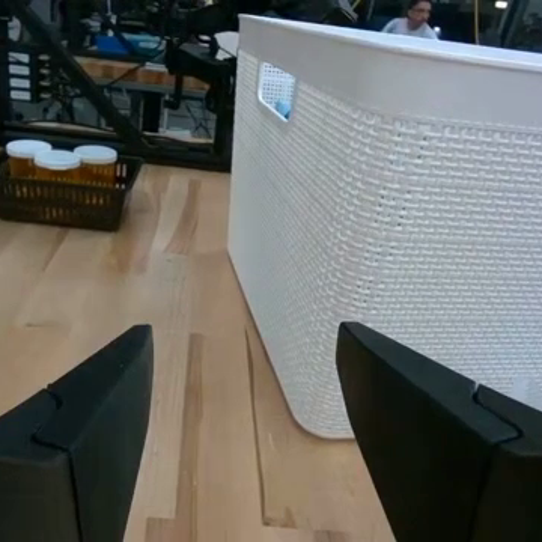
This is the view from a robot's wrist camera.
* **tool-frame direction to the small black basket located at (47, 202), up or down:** down
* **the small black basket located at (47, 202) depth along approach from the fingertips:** 38.3 centimeters
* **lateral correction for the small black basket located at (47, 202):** left
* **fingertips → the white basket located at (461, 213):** 14.9 centimeters
